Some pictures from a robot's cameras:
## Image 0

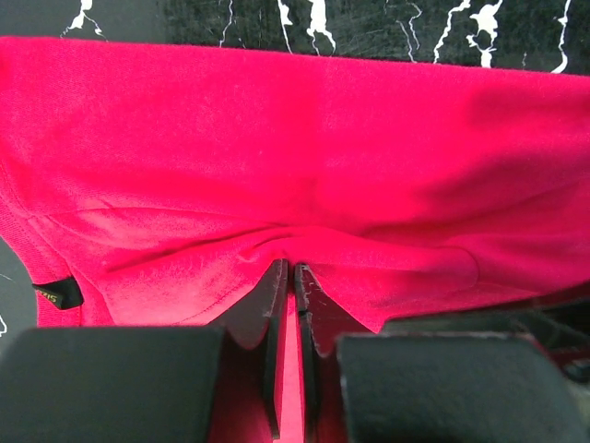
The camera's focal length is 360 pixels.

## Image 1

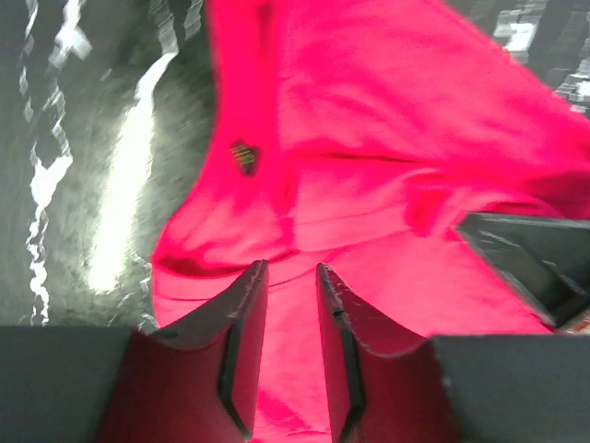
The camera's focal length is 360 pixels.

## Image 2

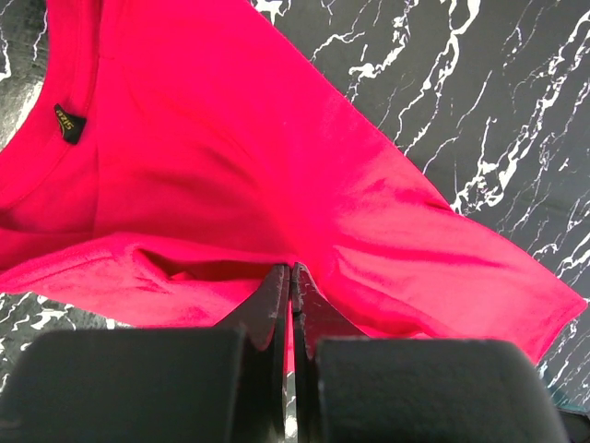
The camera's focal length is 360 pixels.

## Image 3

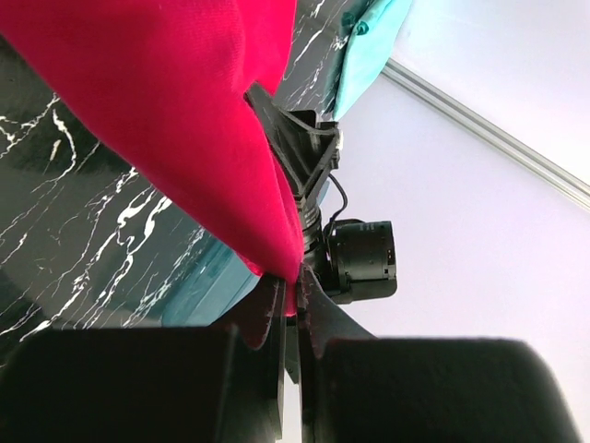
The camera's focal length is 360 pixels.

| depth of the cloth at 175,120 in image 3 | 116 mm |
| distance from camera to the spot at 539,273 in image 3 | 741 mm |
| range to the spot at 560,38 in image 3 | 509 mm |
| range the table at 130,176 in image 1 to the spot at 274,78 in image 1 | 92 mm |
